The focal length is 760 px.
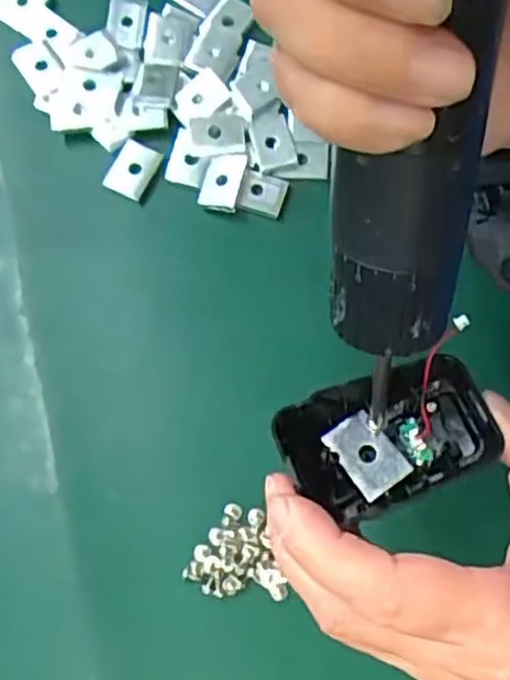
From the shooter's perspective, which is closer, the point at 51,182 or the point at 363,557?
the point at 363,557

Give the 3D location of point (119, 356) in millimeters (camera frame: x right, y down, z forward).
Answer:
(-63, 7, 363)

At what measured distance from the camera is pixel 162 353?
1.191 feet

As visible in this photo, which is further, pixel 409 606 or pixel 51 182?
pixel 51 182

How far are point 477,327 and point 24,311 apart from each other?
21.3cm

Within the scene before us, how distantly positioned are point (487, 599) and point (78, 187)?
270 millimetres

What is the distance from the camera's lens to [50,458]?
1.167 ft

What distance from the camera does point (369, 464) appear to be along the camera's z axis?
0.255 metres

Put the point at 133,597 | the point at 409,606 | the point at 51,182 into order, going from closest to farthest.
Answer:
the point at 409,606
the point at 133,597
the point at 51,182

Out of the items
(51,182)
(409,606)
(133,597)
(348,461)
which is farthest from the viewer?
(51,182)

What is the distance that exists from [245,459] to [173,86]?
0.189 meters

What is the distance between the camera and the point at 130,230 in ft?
1.230

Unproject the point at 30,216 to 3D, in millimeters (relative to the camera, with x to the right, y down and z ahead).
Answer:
(-108, -60, 377)

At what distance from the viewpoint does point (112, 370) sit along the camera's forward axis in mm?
362

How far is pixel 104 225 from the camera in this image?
37.6 cm

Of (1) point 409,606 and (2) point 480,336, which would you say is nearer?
(1) point 409,606

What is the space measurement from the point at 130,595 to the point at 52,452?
73mm

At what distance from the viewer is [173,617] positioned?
0.341 metres

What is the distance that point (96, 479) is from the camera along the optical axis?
0.353 m

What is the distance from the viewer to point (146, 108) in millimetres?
376

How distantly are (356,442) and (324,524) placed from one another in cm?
5.5

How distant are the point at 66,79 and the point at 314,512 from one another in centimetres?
26.5

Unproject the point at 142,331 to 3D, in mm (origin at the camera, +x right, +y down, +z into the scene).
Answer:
(-52, -5, 365)
